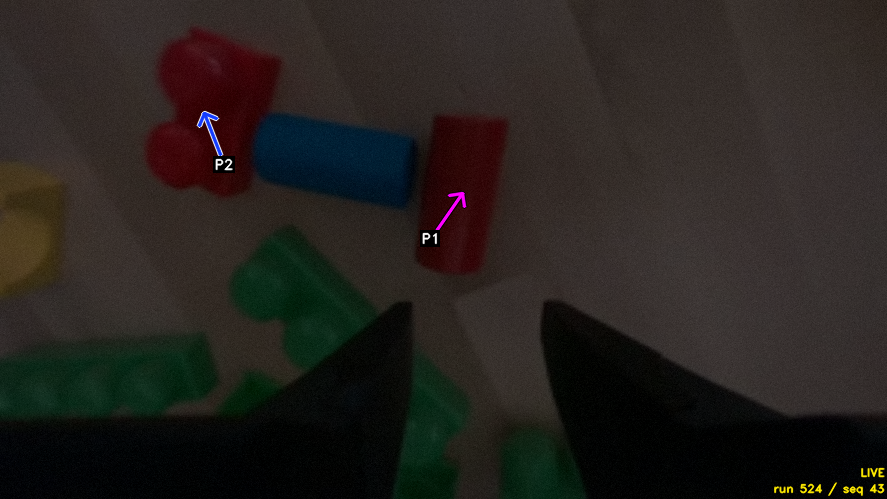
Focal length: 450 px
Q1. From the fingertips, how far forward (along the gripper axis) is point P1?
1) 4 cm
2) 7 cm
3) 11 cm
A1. 2)

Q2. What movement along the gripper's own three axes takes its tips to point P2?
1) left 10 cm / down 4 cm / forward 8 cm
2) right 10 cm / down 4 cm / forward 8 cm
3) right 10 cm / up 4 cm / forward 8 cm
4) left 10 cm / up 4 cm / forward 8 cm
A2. 4)

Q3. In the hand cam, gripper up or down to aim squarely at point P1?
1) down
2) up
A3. 2)

